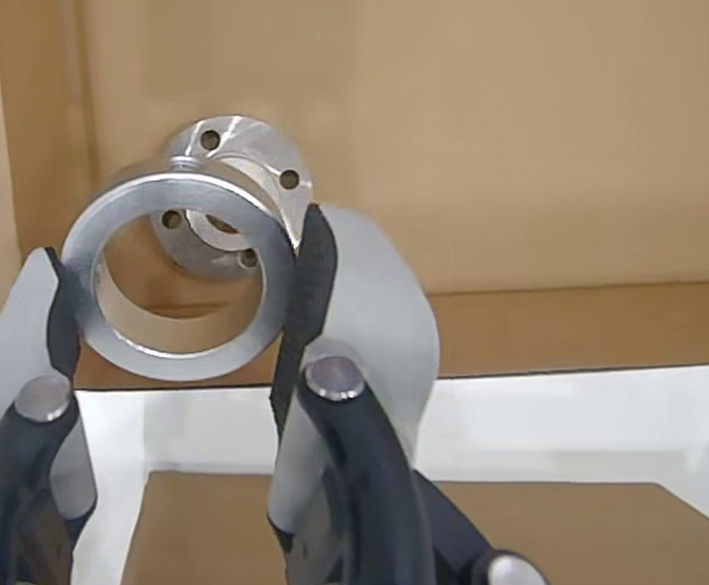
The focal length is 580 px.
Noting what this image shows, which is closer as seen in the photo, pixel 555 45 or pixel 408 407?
pixel 408 407

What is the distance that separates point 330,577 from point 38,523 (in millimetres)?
38

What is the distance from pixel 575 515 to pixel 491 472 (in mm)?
32

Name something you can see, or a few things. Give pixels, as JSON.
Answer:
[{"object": "metal ring", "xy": [173, 352]}]

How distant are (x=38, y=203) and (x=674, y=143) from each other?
8.66 inches

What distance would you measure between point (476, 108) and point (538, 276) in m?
0.066

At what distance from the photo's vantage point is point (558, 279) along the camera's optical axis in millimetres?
234

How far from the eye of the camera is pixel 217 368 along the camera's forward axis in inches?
4.76

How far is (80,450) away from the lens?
82mm

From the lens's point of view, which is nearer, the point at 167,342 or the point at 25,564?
the point at 25,564

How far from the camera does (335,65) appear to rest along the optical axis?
199 mm

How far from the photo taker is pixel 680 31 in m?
0.221

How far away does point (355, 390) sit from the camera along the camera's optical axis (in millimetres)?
83

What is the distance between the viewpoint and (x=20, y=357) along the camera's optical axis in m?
0.084

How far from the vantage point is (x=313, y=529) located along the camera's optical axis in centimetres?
8.5

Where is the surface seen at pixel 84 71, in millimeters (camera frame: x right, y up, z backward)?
(-91, 73, -175)

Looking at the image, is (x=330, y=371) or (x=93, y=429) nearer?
(x=330, y=371)

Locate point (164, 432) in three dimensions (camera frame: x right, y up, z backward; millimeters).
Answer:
(-74, -57, -219)
